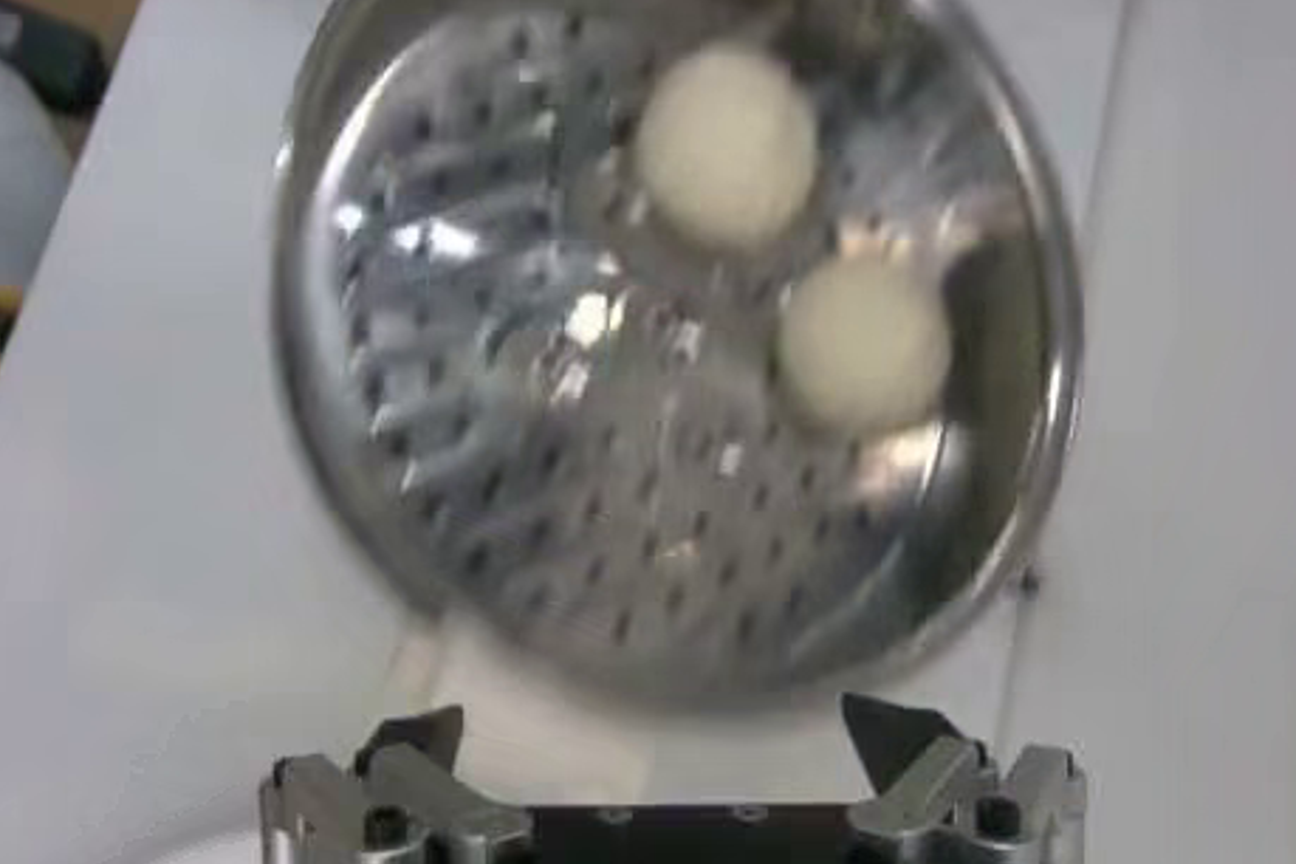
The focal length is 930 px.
Operator: I need the width of the off-white round dough bun at (x=727, y=139). Give it in centimetres. Roughly is fine. Don't use digits.
Robot: Seven centimetres
Operator: Find the distance between the off-white round dough bun at (x=727, y=139) and the camera. Give it in centimetres. Roughly is fine. Don't use digits.
Robot: Thirty-five centimetres
